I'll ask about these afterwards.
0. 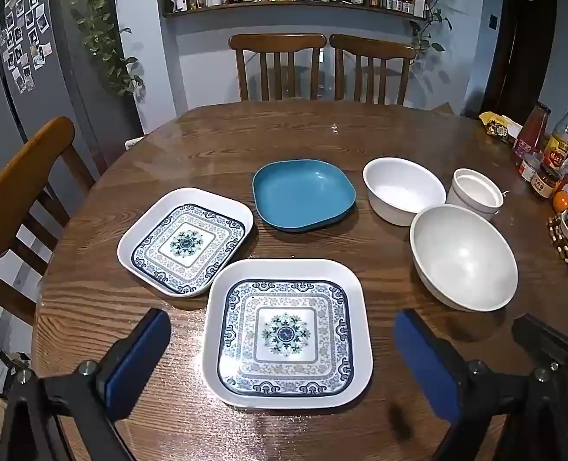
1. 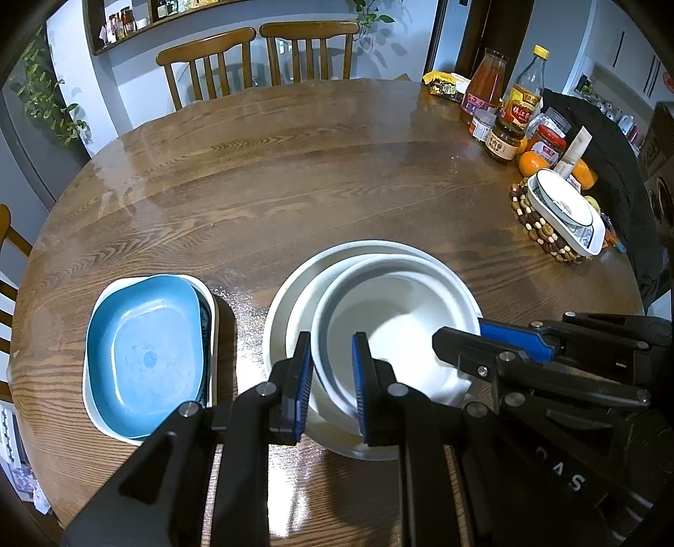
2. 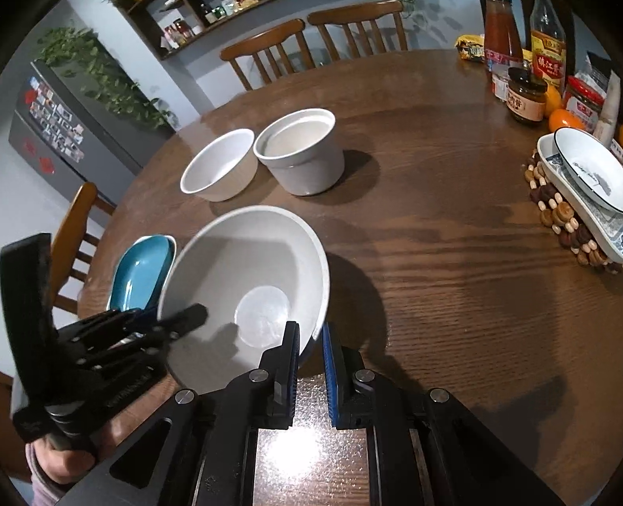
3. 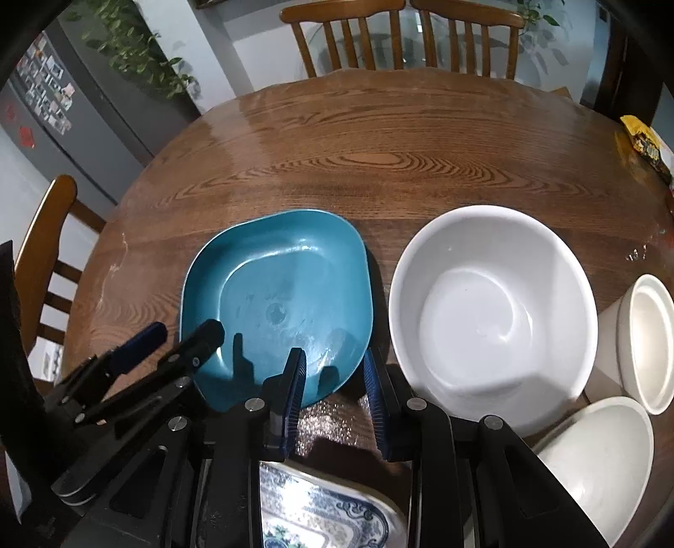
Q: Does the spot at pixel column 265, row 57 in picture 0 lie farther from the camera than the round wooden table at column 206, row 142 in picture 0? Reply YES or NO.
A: YES
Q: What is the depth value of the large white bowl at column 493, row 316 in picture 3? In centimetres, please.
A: 13.9
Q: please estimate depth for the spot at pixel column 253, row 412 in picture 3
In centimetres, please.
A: 7.2
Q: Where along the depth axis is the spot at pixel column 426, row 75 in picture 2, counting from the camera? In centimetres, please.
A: 32.0
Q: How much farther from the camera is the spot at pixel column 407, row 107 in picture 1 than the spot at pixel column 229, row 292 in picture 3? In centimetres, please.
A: 25.3
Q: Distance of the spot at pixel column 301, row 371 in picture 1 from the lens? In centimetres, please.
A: 9.1
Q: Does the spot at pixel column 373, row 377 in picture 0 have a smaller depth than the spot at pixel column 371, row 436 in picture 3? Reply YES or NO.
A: NO
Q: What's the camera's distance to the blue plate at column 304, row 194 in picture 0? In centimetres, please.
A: 36.9
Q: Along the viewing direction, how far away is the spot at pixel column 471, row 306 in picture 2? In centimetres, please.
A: 14.4
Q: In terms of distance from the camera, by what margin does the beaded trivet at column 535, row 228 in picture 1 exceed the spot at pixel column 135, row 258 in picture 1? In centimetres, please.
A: 4.4
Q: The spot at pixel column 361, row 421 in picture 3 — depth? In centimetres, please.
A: 13.7
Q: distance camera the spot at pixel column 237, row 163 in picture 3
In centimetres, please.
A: 26.2
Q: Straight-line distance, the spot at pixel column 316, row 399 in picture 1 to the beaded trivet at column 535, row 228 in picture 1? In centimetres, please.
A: 34.3
